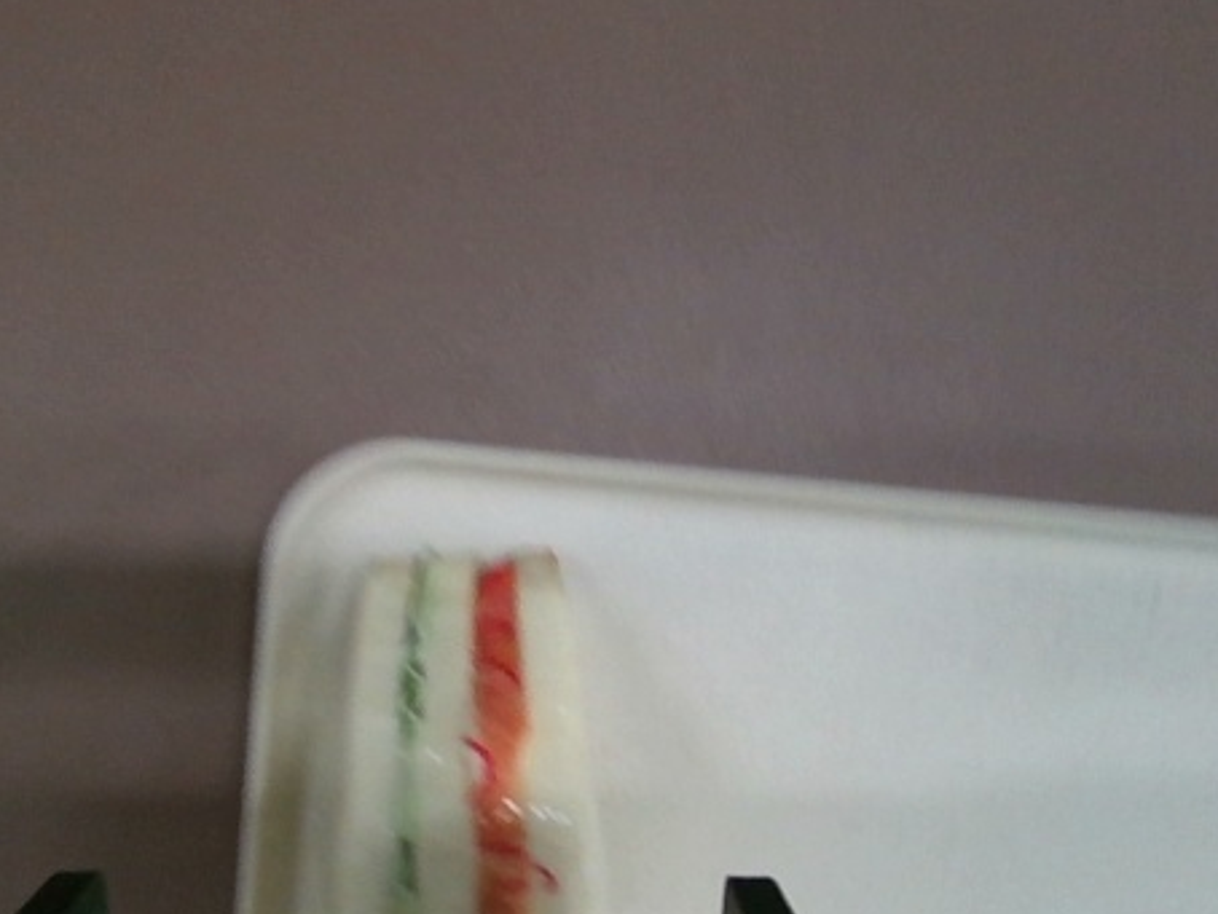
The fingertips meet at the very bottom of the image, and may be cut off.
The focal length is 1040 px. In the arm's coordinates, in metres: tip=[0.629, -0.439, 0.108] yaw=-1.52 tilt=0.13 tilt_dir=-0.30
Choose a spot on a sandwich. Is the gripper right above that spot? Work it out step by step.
Sandwich: at (452, 867)
Where the gripper would land: (429, 806)
Gap right in the picture ≈ 0.005 m
Gap up in the picture ≈ -0.009 m
Picture right, in the arm's axes = (cos(yaw), sin(yaw)) = (cos(-1.52), sin(-1.52)) = (0.051, -0.999)
Picture up, in the arm's axes = (-sin(yaw), cos(yaw)) = (0.999, 0.051)
Move = gap right × picture right + gap up × picture up = 0.005 × (0.051, -0.999) + (-0.009) × (0.999, 0.051) = (-0.009, -0.005) m
Target = tip + move = (0.629, -0.439) + (-0.009, -0.005) = (0.620, -0.444) m
Distance to move = √((-0.009)² + (-0.005)²) = 0.010 m
Lined up (within 0.02 m)? 0.010 < 0.02, so yes
